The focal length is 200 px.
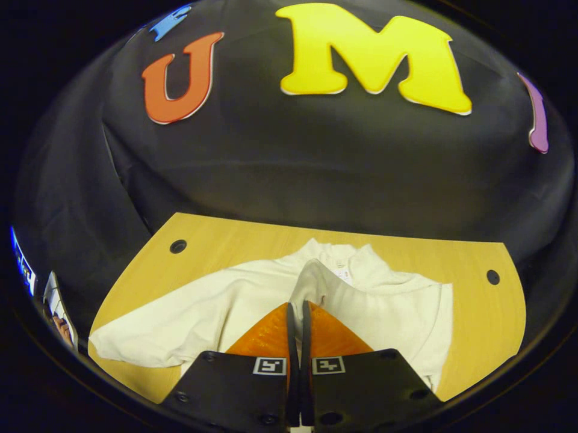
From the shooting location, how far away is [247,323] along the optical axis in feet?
0.903

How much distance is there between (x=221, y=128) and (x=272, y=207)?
252 mm

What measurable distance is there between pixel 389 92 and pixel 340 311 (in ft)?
1.461

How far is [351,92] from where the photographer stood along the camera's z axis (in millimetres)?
264

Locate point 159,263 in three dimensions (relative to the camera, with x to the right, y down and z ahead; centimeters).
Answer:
(-33.8, 13.4, 40.7)

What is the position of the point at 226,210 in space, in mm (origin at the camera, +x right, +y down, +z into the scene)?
(-179, -19, 533)

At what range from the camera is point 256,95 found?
0.309 metres

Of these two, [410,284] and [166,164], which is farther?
[166,164]

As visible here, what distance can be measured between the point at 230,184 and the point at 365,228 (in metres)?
0.363

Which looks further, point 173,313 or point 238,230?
point 238,230

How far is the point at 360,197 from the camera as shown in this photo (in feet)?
1.323

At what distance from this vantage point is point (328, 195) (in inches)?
16.54

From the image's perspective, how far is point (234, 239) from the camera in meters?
0.470

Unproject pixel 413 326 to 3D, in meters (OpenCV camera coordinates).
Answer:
(0.207, 0.210, 0.221)

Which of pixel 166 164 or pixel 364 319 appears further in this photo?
pixel 166 164

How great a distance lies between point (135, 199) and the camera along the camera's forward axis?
64.4 cm

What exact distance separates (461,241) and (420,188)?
0.247 m

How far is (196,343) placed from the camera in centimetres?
22.0

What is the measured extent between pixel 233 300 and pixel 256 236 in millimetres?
202

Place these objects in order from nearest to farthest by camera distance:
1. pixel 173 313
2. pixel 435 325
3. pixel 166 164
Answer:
pixel 435 325, pixel 173 313, pixel 166 164

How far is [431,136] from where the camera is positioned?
0.885 ft

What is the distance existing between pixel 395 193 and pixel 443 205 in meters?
0.143

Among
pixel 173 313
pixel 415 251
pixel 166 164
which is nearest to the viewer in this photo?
pixel 173 313
